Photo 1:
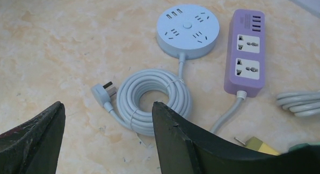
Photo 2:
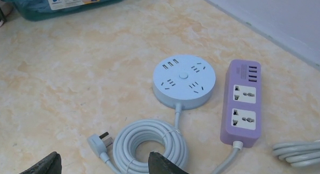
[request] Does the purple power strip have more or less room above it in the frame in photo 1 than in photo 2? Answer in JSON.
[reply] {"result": "less"}
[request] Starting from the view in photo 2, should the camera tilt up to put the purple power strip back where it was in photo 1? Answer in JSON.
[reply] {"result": "no"}
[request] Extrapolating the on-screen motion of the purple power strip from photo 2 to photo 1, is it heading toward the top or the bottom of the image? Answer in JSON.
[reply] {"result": "the top"}
